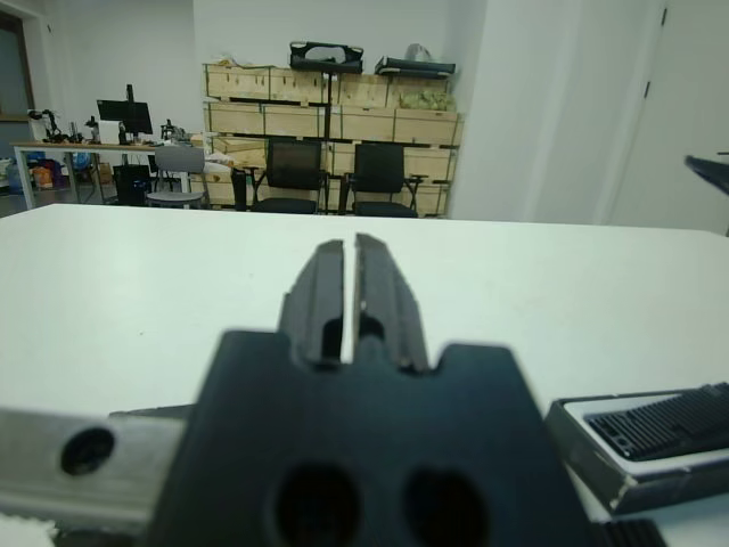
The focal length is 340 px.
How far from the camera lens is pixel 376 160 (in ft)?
8.718

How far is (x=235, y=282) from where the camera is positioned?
1.179 feet

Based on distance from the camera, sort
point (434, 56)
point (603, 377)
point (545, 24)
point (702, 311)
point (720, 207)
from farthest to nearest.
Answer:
point (434, 56)
point (545, 24)
point (720, 207)
point (702, 311)
point (603, 377)

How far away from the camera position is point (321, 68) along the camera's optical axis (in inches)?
104.80

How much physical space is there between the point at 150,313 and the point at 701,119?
274.1 centimetres

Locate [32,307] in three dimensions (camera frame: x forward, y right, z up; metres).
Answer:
(0.289, -0.272, -0.028)

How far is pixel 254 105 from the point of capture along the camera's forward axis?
2.804 m

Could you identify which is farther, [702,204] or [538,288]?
[702,204]

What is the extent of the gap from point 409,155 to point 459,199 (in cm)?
54.7

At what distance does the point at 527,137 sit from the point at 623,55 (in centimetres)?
71.1

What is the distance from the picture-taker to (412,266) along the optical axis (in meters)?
0.439

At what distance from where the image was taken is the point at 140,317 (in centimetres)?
28.6

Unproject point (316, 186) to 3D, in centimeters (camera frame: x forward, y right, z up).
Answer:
(274.3, -23.3, 72.8)

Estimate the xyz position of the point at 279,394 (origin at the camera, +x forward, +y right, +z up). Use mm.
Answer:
(52, -10, -18)

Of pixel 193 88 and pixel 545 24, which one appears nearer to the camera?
pixel 545 24

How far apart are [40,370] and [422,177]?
2.872m

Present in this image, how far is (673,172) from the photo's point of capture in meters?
1.932

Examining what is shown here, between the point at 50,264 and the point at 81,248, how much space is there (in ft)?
0.180

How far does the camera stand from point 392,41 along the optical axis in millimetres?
2818

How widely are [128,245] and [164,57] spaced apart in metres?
4.284

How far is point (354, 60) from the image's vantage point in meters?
2.648

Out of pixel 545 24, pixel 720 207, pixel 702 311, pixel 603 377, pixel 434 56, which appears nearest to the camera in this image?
pixel 603 377
